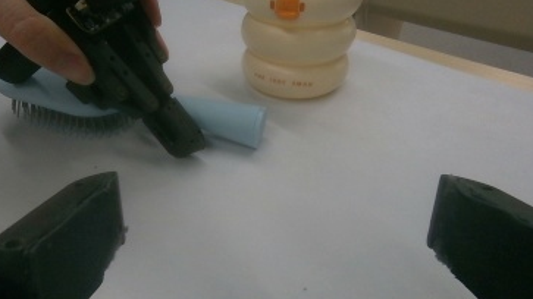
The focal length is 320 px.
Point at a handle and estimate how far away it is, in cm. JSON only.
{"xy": [232, 120], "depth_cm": 23.3}
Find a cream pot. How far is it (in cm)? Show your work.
Position in the image: (298, 40)
Opposite edges: (244, 42), (353, 42)
Size in pixels = 353 - 244 = 109 px
Physical size: about 9.4 cm
Distance = focal length * physical size / size in pixels = 320 * 9.4 / 109 = 27.6 cm
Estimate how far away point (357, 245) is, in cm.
17.9
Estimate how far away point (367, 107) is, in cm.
28.8
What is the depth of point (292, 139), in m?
0.25
